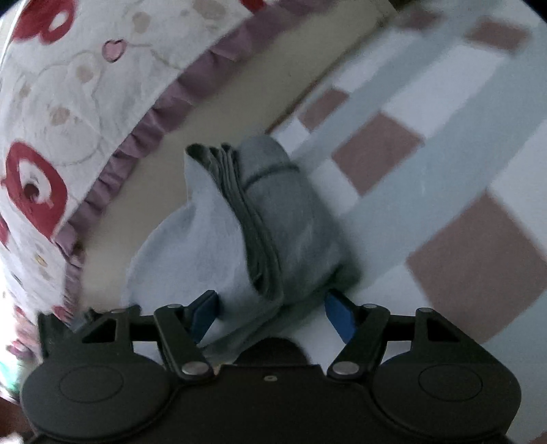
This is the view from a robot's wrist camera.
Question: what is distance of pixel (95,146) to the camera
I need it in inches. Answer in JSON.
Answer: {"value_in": 12.7}

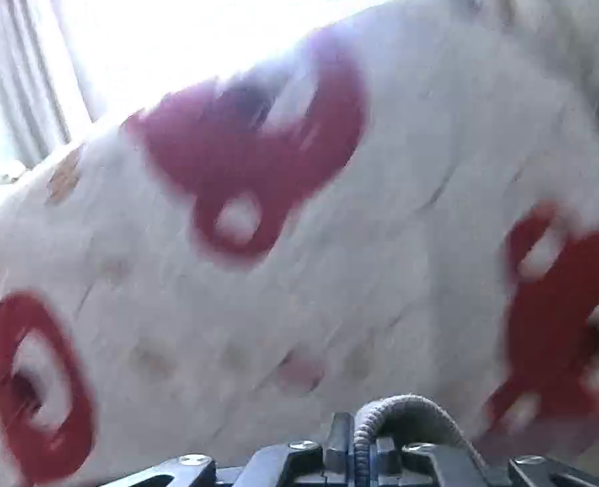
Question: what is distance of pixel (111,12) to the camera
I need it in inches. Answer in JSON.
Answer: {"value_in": 84.9}

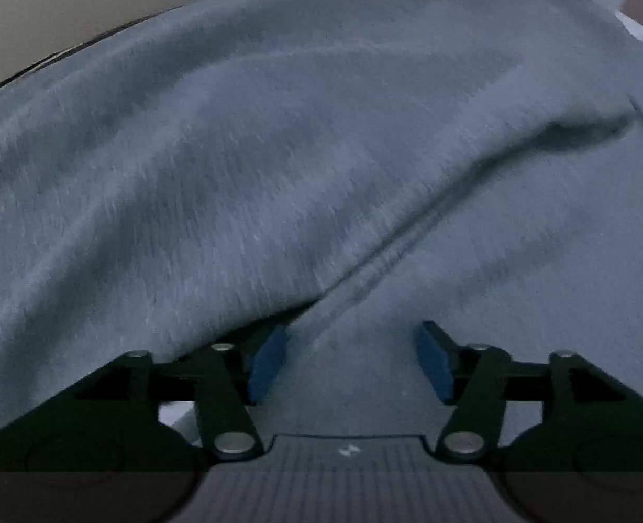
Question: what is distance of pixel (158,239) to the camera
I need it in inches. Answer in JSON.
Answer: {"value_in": 6.5}

